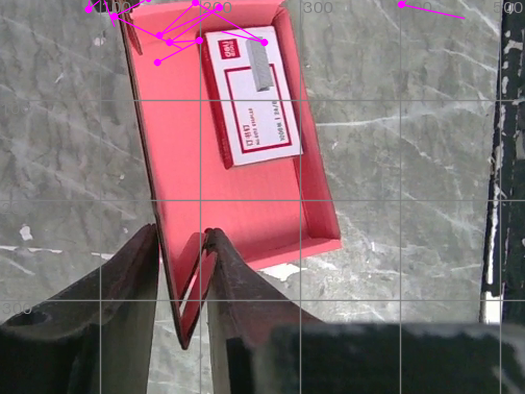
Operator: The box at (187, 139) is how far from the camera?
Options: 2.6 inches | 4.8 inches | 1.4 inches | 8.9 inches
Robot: 8.9 inches
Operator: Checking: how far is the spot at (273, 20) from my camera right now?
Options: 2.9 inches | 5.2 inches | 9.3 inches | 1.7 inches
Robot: 9.3 inches
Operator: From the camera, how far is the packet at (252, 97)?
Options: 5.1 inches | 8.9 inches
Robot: 8.9 inches
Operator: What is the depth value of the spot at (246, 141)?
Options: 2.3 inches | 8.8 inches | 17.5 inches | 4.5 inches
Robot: 8.8 inches
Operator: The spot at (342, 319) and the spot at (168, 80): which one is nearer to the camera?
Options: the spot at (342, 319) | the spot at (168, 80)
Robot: the spot at (168, 80)
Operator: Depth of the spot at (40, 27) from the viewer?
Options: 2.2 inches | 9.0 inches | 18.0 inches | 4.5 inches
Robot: 9.0 inches
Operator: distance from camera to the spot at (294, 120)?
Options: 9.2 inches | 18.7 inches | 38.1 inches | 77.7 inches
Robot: 9.2 inches
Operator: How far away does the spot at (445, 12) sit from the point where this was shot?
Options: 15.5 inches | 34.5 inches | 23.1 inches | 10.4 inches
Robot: 10.4 inches
